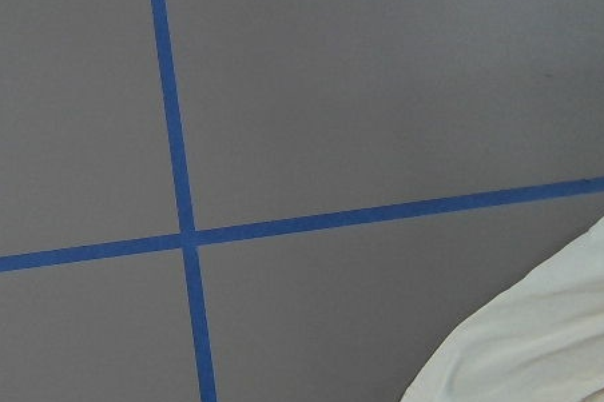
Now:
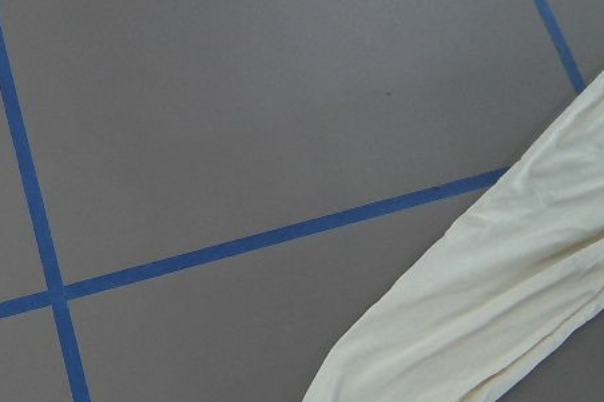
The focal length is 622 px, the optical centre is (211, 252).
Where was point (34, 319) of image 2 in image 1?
[164, 259]
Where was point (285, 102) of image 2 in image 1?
[437, 73]
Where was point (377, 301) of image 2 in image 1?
[508, 288]
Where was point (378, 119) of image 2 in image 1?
[534, 101]
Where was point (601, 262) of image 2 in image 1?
out of view
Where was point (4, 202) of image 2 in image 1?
[148, 143]
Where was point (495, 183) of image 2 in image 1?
out of view
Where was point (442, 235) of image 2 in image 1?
[587, 230]
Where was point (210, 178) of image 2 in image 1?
[351, 142]
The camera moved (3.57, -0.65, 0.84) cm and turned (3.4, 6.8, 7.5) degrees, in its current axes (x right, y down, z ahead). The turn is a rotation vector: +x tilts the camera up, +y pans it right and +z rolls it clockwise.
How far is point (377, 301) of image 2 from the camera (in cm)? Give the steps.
Match in image 1: (508, 288)
Lens distortion: small
Without the rotation = (508, 288) rotated by (-3.4, -6.8, -7.5) degrees = (427, 290)
Parallax in x = 427 − 377 = 50 px
Pixels from centre = 427 − 211 = 216 px
Depth = (focal length × move right − pixels from centre × move ahead) ÷ parallax = (622 × 3.57 − 216 × 0.84) ÷ 50 = (2220.54 − 181.44) ÷ 50 = 2039.1 ÷ 50 = 40.8 cm
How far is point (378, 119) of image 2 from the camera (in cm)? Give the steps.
Match in image 1: (534, 101)
Lens distortion: small
Without the rotation = (534, 101) rotated by (-3.4, -6.8, -7.5) degrees = (424, 113)
Parallax in x = 424 − 378 = 46 px
Pixels from centre = 424 − 211 = 213 px
Depth = (focal length × move right − pixels from centre × move ahead) ÷ parallax = (622 × 3.57 − 213 × 0.84) ÷ 46 = (2220.54 − 178.92) ÷ 46 = 2041.62 ÷ 46 = 44.4 cm
